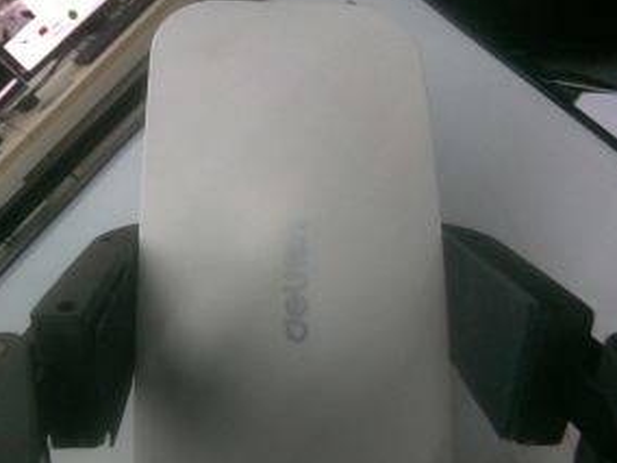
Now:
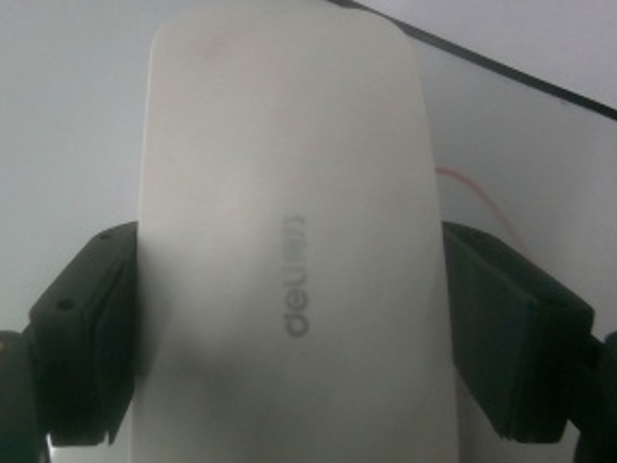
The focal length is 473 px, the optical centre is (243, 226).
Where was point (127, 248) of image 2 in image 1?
on the gripper
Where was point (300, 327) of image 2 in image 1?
moved
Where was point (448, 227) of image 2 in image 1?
on the gripper
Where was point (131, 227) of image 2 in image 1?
on the gripper
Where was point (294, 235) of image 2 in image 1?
moved
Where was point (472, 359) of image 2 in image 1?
on the gripper
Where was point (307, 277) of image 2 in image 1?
moved
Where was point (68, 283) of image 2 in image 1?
on the gripper
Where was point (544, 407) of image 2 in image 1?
on the gripper
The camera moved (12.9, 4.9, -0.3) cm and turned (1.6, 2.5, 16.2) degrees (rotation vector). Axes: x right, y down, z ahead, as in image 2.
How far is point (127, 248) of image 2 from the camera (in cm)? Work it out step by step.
Match in image 1: it moves with the camera, so can't triangulate
Depth by eye ≈ 8.6 cm
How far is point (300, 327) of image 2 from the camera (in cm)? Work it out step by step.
Match in image 1: it moved, so can't triangulate
Depth by eye ≈ 8.4 cm
